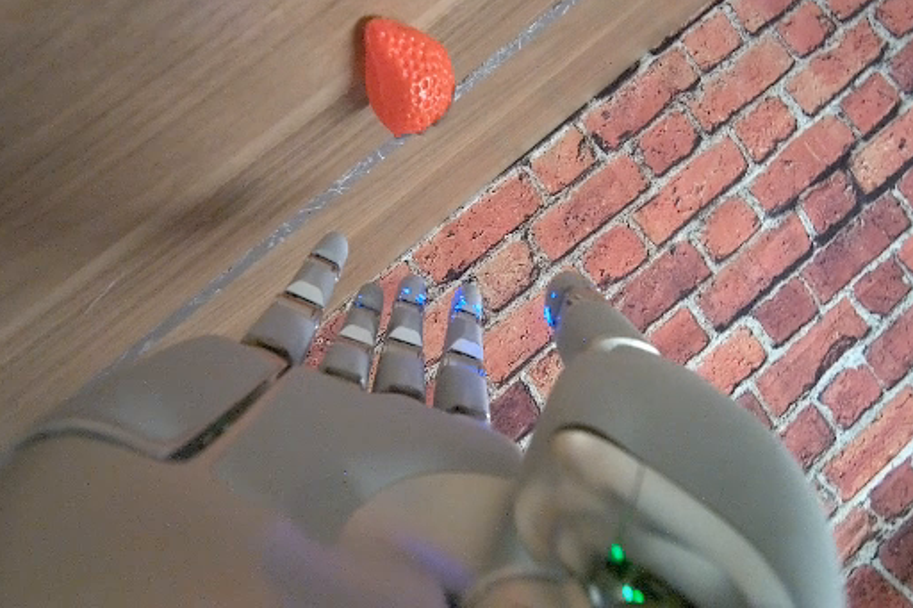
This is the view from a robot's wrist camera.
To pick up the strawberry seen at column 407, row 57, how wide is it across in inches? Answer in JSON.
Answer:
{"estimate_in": 1.5}
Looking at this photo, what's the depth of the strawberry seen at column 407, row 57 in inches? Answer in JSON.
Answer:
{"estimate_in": 6.7}
